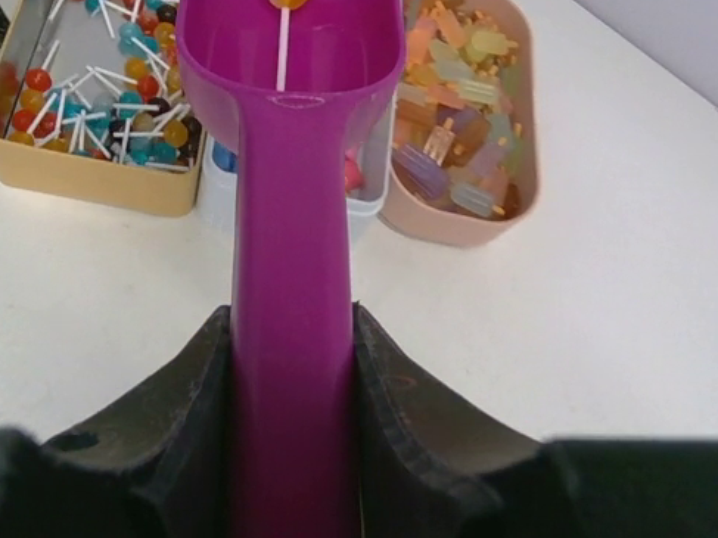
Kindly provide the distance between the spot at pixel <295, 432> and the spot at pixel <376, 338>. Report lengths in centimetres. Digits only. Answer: 2.4
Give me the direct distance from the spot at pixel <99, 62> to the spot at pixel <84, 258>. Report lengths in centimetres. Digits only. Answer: 13.2
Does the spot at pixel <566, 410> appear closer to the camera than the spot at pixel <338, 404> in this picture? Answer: no
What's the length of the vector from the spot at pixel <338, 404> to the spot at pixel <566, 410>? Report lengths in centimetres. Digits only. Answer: 32.1
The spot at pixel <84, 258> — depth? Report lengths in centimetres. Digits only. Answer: 34.2
